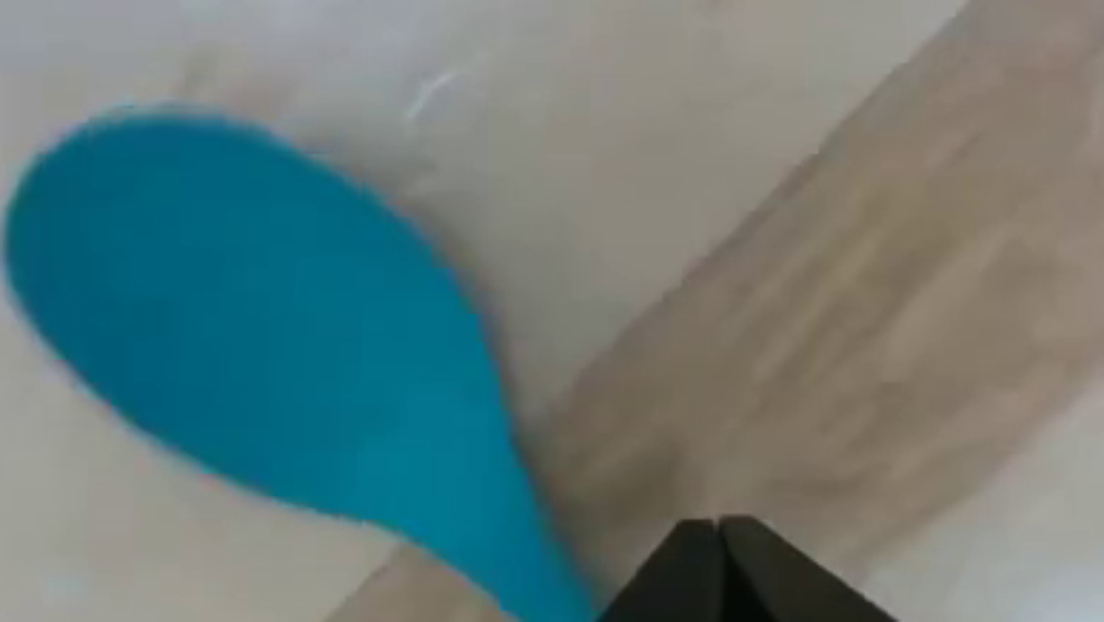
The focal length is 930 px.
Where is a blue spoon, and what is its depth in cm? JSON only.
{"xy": [266, 335], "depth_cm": 10.3}
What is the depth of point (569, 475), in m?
0.113
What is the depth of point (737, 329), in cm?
10.8
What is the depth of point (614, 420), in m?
0.111
